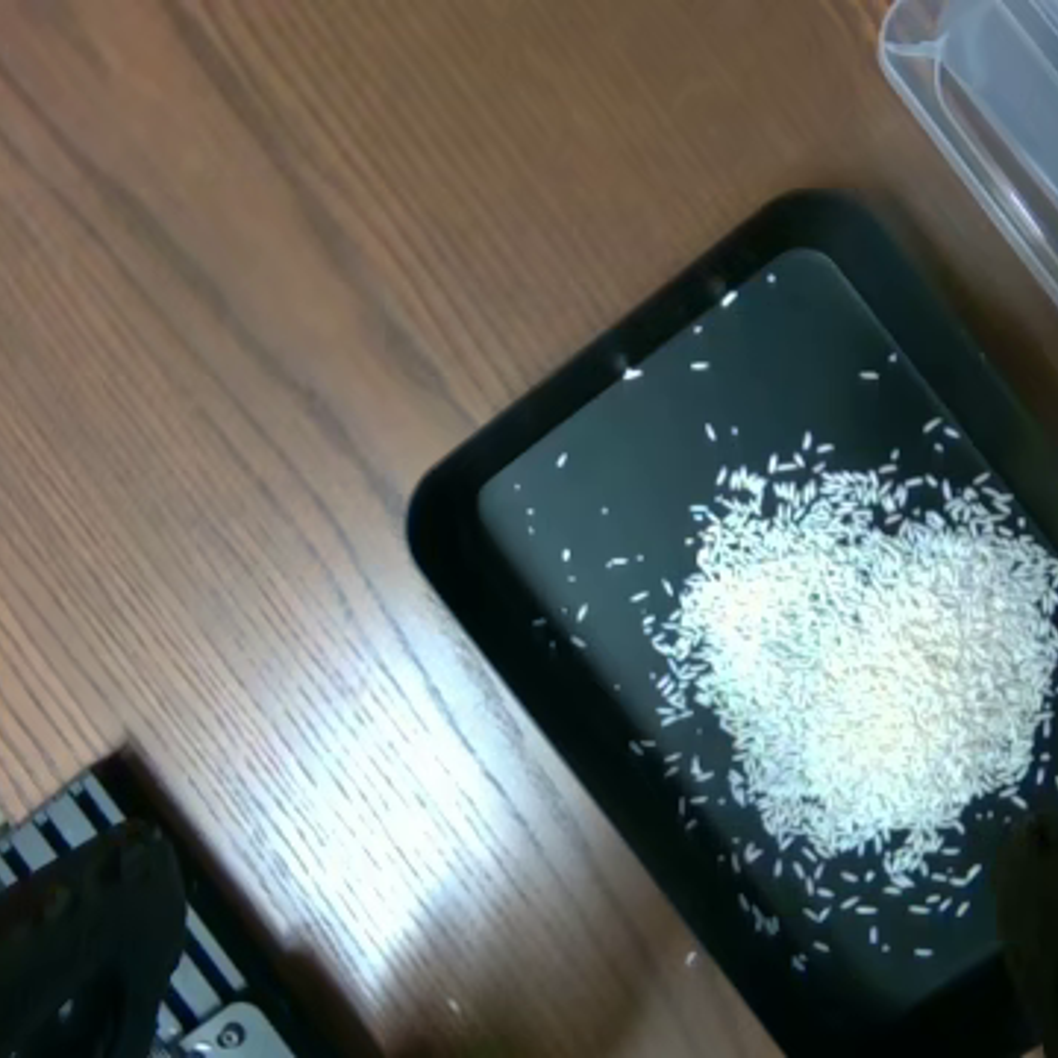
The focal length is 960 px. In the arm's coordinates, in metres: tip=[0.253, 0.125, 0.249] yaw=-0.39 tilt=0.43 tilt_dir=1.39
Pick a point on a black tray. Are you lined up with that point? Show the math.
Black tray: pixel (797, 339)
Going straight down, the gripper lands at: (644, 593)
Error right in the image ≈ 0.054 m
Error up in the image ≈ 0.092 m
Image right, in the arm's axes = (cos(yaw), sin(yaw)) = (cos(-0.39), sin(-0.39)) = (0.925, -0.380)
Image up, in the arm's axes = (-sin(yaw), cos(yaw)) = (0.380, 0.925)
Move = error right × image right + error up × image up = 0.054 × (0.925, -0.380) + 0.092 × (0.380, 0.925) = (0.085, 0.065) m
Goal = tip + move = (0.253, 0.125) + (0.085, 0.065) = (0.338, 0.190) m
Length of the move = √(0.085² + 0.065²) = 0.107 m
Lined up (within 0.02 m)? 0.107 ≥ 0.02, so no
